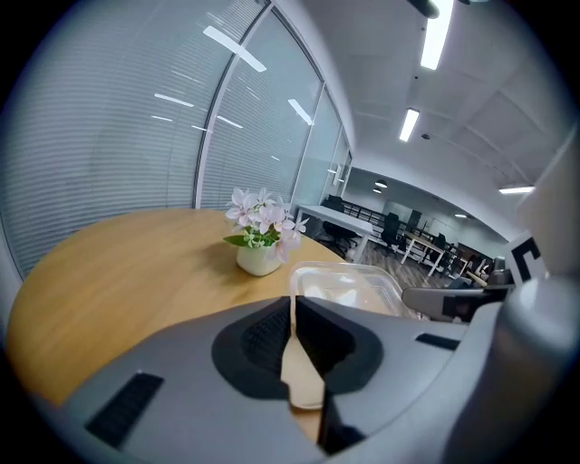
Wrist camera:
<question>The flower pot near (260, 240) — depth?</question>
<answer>About 25.3 centimeters from the camera.</answer>
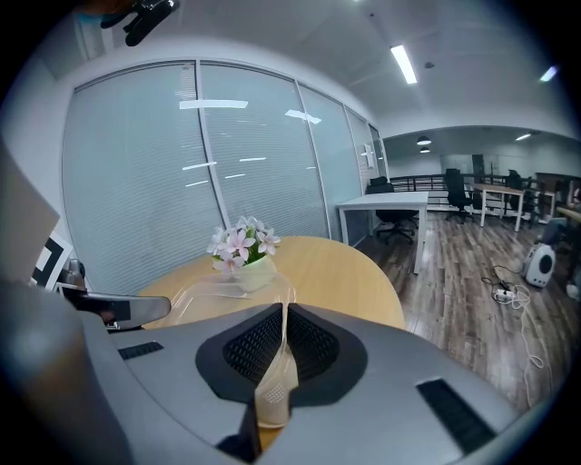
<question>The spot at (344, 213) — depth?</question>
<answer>About 163.7 centimeters from the camera.</answer>
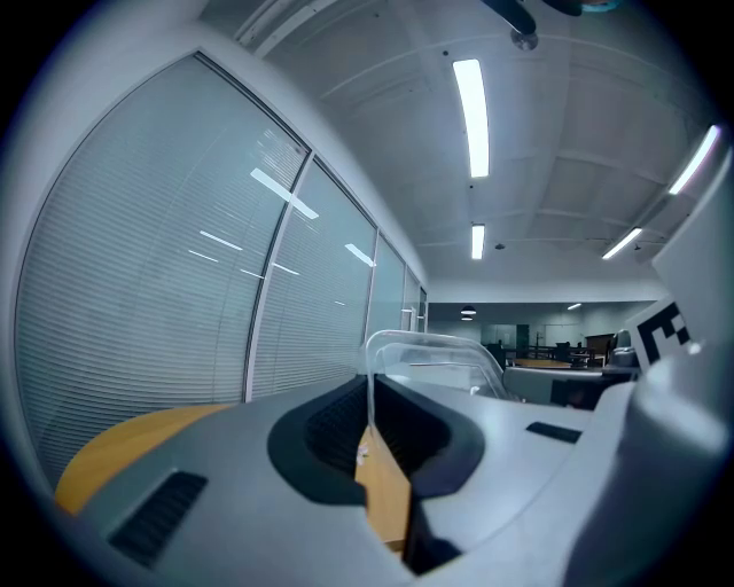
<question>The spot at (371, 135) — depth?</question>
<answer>About 163.3 centimeters from the camera.</answer>
